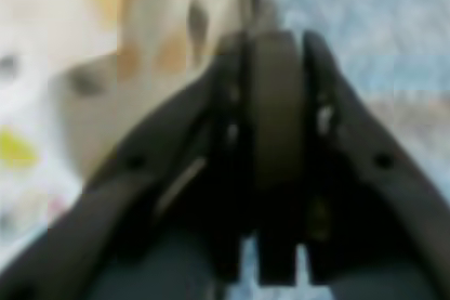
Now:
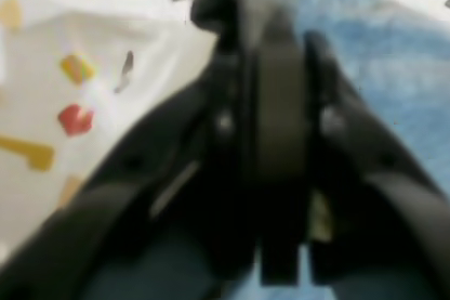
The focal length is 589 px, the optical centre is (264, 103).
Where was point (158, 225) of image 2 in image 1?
on the gripper
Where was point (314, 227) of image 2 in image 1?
on the gripper
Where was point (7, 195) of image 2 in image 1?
out of view
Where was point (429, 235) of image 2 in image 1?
on the gripper
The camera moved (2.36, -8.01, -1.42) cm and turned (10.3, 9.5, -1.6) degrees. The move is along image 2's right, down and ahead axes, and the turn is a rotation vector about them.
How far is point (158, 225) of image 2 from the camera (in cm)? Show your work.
In image 1: it moves with the camera, so can't triangulate
Estimated depth ≈ 8.2 cm
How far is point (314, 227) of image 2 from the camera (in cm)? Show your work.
In image 1: it moves with the camera, so can't triangulate
Estimated depth ≈ 10.2 cm
